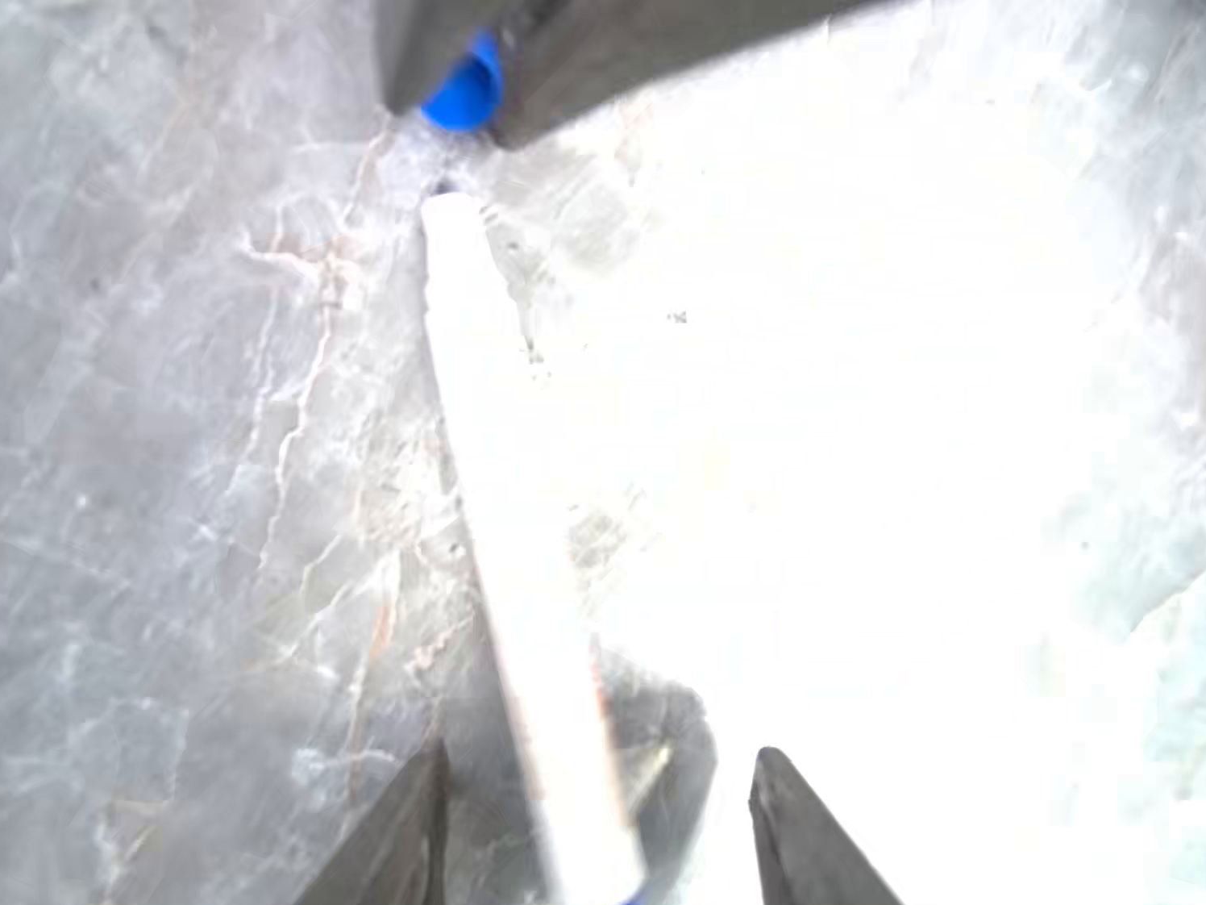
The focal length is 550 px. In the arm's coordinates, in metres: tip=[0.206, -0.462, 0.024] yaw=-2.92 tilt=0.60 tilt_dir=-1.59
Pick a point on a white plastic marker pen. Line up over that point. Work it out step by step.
White plastic marker pen: pixel (588, 848)
Spot straight below the gripper: (577, 778)
Error right in the picture: about 0.002 m
Error up in the picture: about -0.012 m
Picture right, in the arm's axes = (cos(yaw), sin(yaw)) = (cos(-2.92), sin(-2.92)) = (-0.976, -0.220)
Picture up, in the arm's axes = (-sin(yaw), cos(yaw)) = (0.220, -0.976)
Move = error right * picture right + error up * picture up = 0.002 * (-0.976, -0.220) + (-0.012) * (0.220, -0.976) = (-0.005, 0.011) m
New position = tip + move = (0.206, -0.462) + (-0.005, 0.011) = (0.201, -0.451) m
Length of the move = sqrt((-0.005)^2 + 0.011^2) = 0.012 m
Lined up already (within 0.02 m)? 0.012 < 0.02, so yes
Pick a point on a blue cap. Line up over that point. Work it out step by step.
Blue cap: pixel (465, 102)
Spot straight below the gripper: (577, 778)
Error right in the picture: about -0.021 m
Error up in the picture: about 0.109 m
Picture right, in the arm's axes = (cos(yaw), sin(yaw)) = (cos(-2.92), sin(-2.92)) = (-0.976, -0.220)
Picture up, in the arm's axes = (-sin(yaw), cos(yaw)) = (0.220, -0.976)
Move = error right * picture right + error up * picture up = -0.021 * (-0.976, -0.220) + 0.109 * (0.220, -0.976) = (0.044, -0.102) m
New position = tip + move = (0.206, -0.462) + (0.044, -0.102) = (0.250, -0.564) m
Length of the move = sqrt(0.044^2 + (-0.102)^2) = 0.111 m
Lined up already (within 0.02 m)? 0.111 >= 0.02, so no
